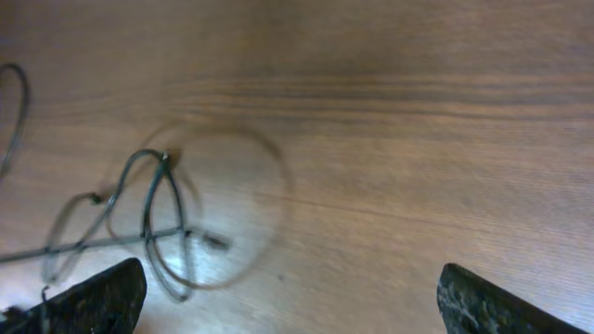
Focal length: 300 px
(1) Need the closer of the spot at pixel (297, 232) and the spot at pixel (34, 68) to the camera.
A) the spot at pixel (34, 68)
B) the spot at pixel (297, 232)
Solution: B)
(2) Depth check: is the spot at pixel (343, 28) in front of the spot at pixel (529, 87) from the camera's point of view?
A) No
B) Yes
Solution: A)
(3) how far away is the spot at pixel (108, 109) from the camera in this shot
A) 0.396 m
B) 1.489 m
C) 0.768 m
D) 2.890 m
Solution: A)
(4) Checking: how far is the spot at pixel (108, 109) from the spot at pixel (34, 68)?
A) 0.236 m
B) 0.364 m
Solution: A)
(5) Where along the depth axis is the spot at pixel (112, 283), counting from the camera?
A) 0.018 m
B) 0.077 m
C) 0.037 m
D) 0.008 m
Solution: B)
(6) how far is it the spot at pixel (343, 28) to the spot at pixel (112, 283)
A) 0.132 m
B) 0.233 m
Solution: B)
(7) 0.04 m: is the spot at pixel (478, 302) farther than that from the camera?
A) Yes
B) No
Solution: A)
